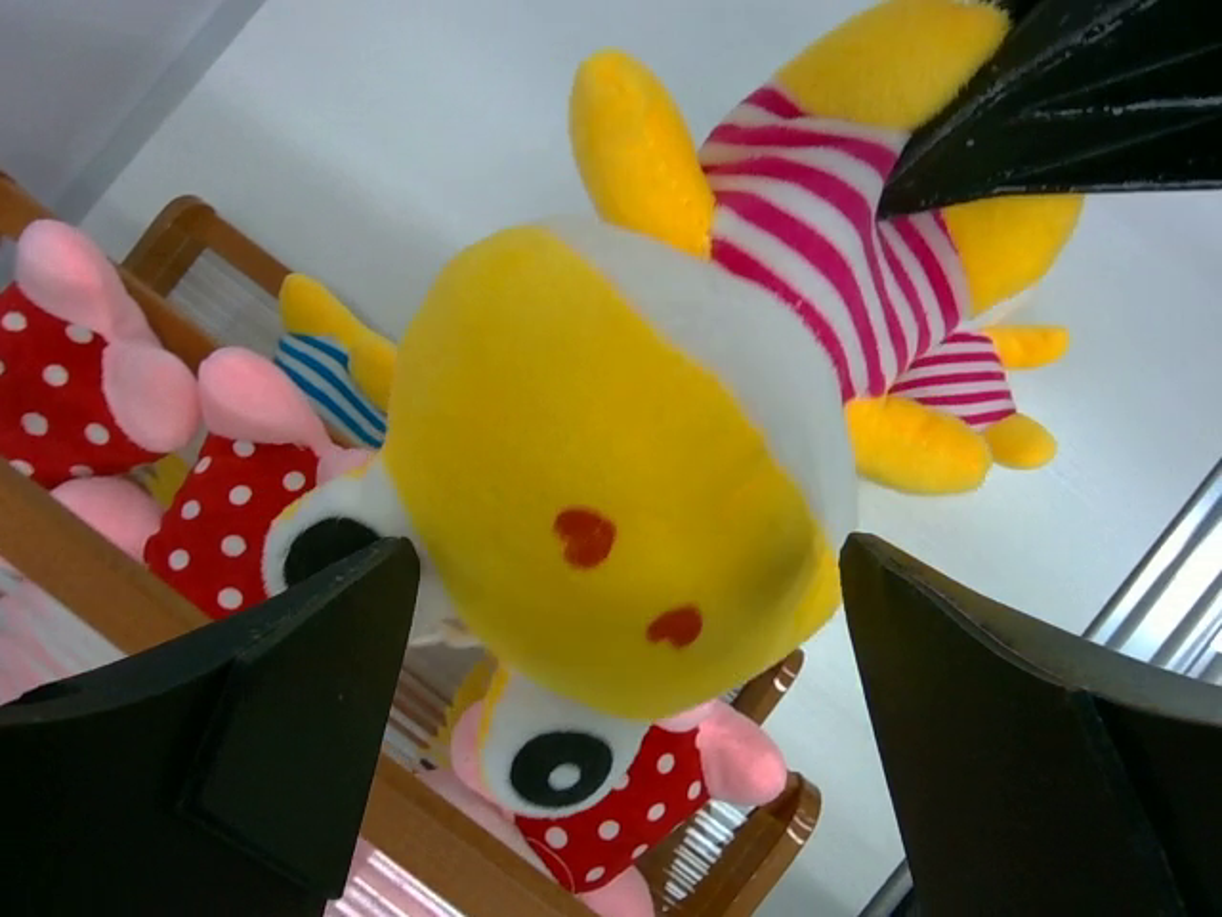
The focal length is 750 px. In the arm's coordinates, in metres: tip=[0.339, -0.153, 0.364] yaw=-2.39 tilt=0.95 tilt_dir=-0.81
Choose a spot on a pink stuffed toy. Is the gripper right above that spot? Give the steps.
Pink stuffed toy: at (96, 400)
Going straight down, the gripper lands at: (625, 555)
Error right in the picture ≈ -0.209 m
Error up in the picture ≈ 0.054 m
Picture right, in the arm's axes = (cos(yaw), sin(yaw)) = (cos(-2.39), sin(-2.39)) = (-0.731, -0.683)
Picture up, in the arm's axes = (-sin(yaw), cos(yaw)) = (0.683, -0.731)
Move = error right × picture right + error up × picture up = -0.209 × (-0.731, -0.683) + 0.054 × (0.683, -0.731) = (0.190, 0.103) m
Target = tip + move = (0.339, -0.153) + (0.190, 0.103) = (0.529, -0.050) m
Length of the move = √(0.190² + 0.103²) = 0.216 m
Lined up (within 0.02 m)? 0.216 ≥ 0.02, so no
